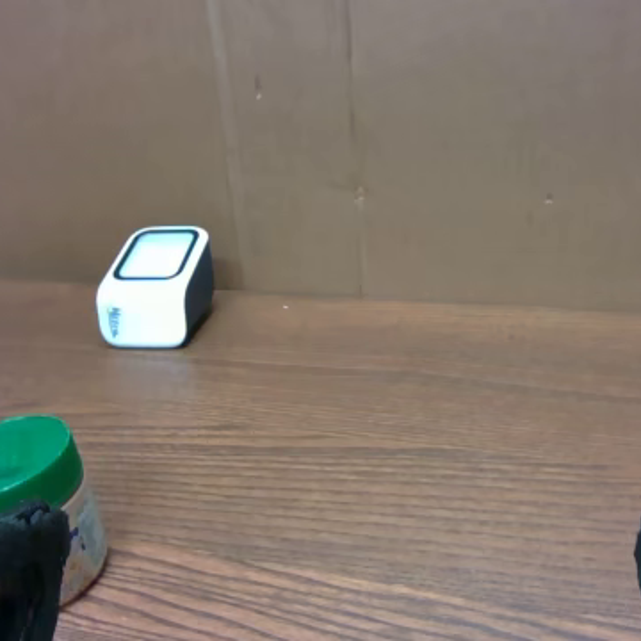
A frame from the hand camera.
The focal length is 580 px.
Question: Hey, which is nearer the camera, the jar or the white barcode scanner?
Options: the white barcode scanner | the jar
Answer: the jar

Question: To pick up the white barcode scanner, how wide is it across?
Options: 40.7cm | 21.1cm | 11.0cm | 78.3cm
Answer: 11.0cm

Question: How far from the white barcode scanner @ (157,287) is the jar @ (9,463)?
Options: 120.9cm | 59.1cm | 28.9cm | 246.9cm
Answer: 28.9cm

